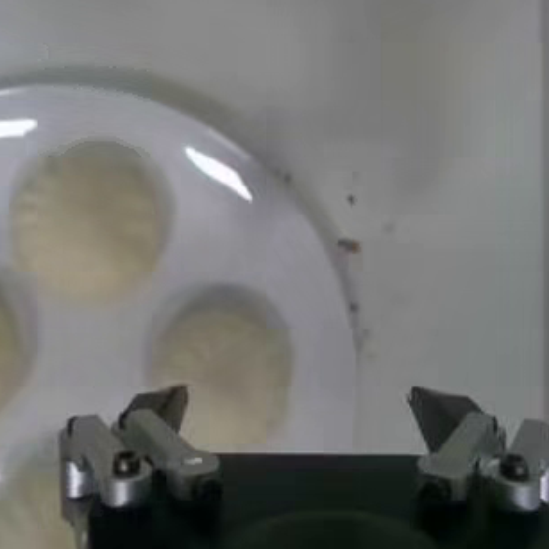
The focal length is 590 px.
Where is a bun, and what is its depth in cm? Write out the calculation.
Location: (92, 215)
Opposite edges: (90, 140), (90, 303)
Span in the image = 303 - 140 = 163 px
Physical span ≈ 8.5 cm
Depth = focal length * physical span / span in the image = 590 * 8.5 / 163 = 30.8 cm
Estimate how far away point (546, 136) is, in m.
0.385
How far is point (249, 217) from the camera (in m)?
0.319
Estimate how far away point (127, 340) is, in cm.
31.6
